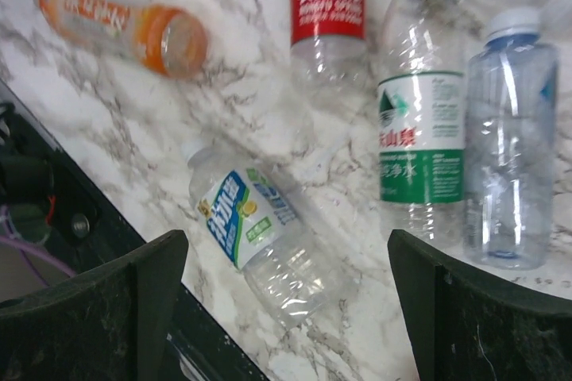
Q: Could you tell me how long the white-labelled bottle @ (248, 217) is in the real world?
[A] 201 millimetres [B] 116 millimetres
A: [A] 201 millimetres
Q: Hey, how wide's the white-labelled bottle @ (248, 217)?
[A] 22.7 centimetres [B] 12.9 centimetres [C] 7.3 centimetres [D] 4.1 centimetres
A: [C] 7.3 centimetres
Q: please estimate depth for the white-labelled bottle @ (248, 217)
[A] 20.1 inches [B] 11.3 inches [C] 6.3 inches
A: [B] 11.3 inches
